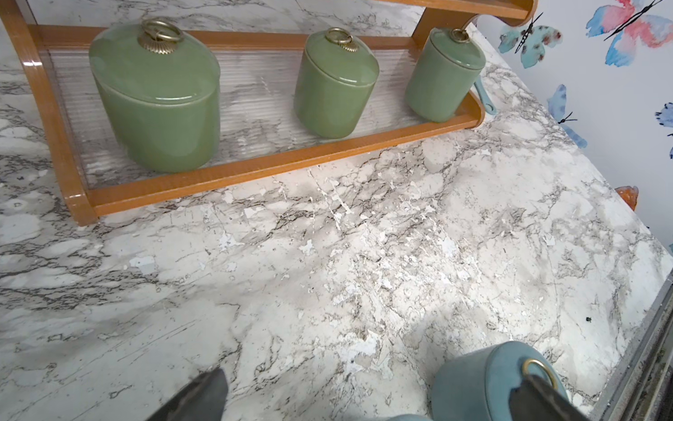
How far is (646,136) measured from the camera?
53.7 cm

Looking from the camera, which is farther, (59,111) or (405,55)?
(405,55)

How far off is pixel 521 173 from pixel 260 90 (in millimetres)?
404

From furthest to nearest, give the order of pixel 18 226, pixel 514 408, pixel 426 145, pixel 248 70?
pixel 426 145 → pixel 248 70 → pixel 18 226 → pixel 514 408

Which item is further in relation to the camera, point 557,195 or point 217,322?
point 557,195

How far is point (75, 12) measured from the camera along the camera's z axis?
0.339 metres

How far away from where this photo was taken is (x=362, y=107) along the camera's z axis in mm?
318

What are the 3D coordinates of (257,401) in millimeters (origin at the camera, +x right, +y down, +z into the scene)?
(-54, 125, 218)

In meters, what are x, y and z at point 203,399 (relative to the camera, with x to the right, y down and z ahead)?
(-0.035, 0.048, 0.086)

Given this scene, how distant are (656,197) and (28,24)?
902 millimetres

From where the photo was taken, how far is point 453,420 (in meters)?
0.216

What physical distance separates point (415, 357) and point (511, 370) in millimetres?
88

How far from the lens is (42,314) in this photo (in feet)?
0.689

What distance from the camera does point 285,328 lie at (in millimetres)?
246

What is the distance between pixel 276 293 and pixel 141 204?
11.7 centimetres

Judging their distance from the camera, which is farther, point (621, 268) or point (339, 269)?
point (621, 268)

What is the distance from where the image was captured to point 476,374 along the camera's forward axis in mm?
205

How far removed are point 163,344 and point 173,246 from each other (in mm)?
68

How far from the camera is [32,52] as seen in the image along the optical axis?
0.224 m

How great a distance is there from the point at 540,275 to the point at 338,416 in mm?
302

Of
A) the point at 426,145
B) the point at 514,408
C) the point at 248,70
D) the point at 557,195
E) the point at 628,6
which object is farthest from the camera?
the point at 628,6

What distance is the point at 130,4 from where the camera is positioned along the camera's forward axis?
37.0 centimetres

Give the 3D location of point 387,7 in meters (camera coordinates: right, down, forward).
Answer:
(0.104, -0.373, 0.594)
